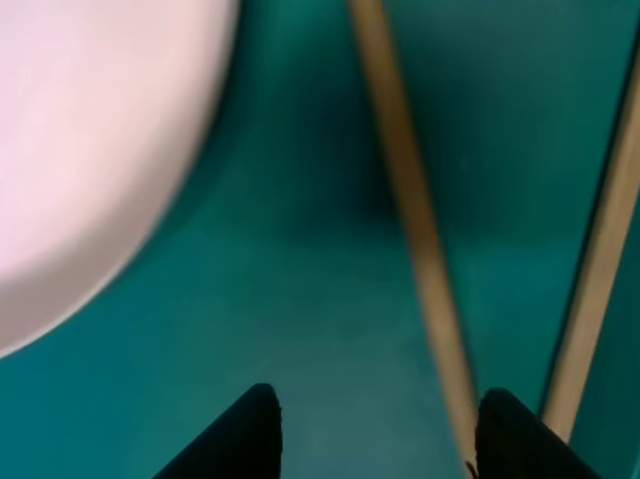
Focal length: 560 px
### How far is the plate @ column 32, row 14 displaced vertically from the end effector's aim, in the end effector frame (cm)? No need to be exact.
Moving 6 centimetres up aligns it.

### Is the plate sitting left or right of the fingertips?
It's left for the plate.

### I need the approach-axis distance from the fingertips to the plate. Answer in cm. No need to be exact.
Still 5 centimetres.

